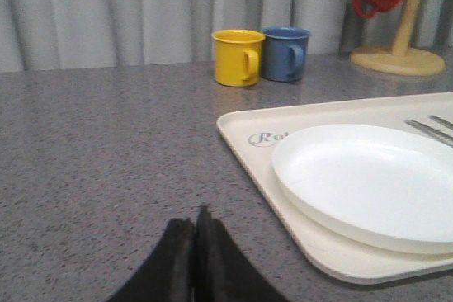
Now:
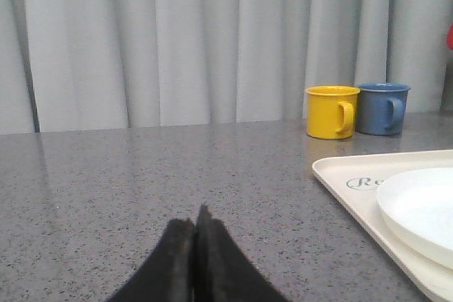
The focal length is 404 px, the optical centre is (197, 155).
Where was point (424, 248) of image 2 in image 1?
[310, 212]
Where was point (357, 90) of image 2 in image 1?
[262, 36]
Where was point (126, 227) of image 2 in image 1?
[25, 201]
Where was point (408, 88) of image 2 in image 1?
[308, 35]
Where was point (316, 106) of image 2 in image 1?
[223, 53]
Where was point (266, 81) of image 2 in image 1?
[175, 20]
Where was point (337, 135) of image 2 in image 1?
[243, 83]
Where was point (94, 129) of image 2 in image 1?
out of view
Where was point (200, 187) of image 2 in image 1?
[106, 148]
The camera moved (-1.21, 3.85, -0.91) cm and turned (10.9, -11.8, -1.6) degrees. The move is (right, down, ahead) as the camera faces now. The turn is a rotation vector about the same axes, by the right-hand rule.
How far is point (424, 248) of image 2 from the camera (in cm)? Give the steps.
In image 1: (310, 212)
Lens distortion: small
With the camera's turn undone = (310, 212) rotated by (-10.9, 11.8, 1.6) degrees = (412, 308)
Disparity in y = 308 − 248 = 60 px
Pixels from centre = 308 − 155 = 153 px
Depth = (focal length × move down − pixels from centre × move ahead) / disparity = (404 × 3.85 − 153 × (-0.91)) / 60 = (1555.4 − (-139.23)) / 60 = 1694.63 / 60 = 28.2 cm
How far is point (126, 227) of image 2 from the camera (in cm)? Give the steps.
In image 1: (25, 201)
Lens distortion: small
With the camera's turn undone = (25, 201) rotated by (-10.9, 11.8, 1.6) degrees = (110, 273)
Disparity in y = 273 − 227 = 46 px
Pixels from centre = 273 − 155 = 118 px
Depth = (focal length × move down − pixels from centre × move ahead) / disparity = (404 × 3.85 − 118 × (-0.91)) / 46 = (1555.4 − (-107.38)) / 46 = 1662.78 / 46 = 36.1 cm
